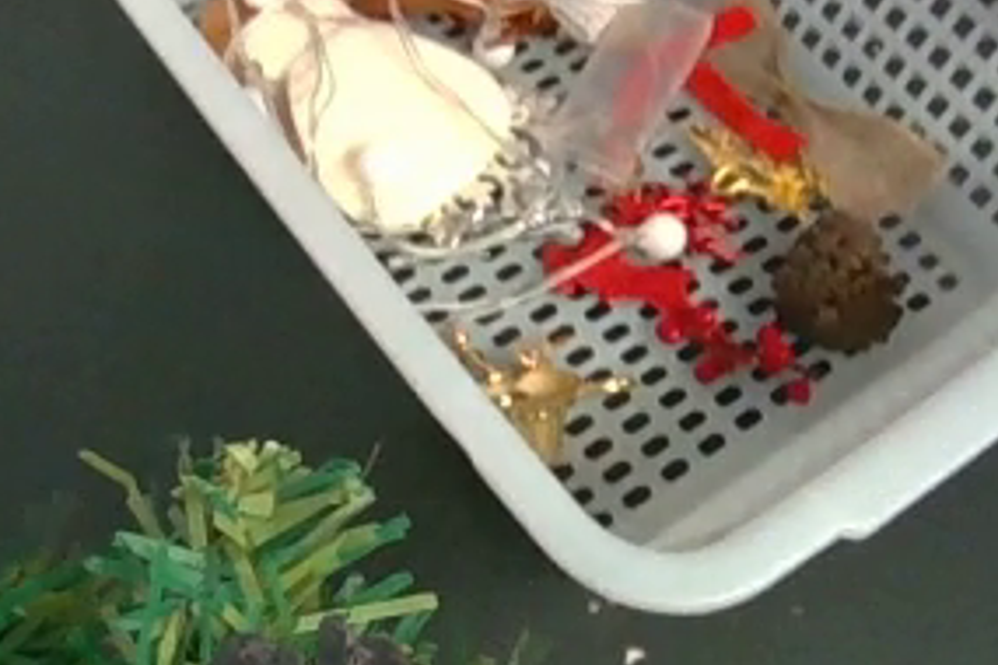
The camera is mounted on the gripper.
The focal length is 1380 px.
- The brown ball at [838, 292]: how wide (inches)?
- 1.6 in.
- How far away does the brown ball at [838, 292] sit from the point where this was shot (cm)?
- 44.1 cm.
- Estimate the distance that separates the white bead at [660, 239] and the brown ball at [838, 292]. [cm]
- 5.9 cm.
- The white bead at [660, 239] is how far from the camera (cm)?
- 45.6 cm.
